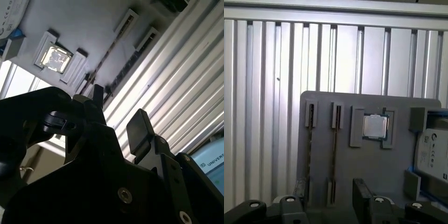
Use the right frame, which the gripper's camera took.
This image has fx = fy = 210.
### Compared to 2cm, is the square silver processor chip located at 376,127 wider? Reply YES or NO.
YES

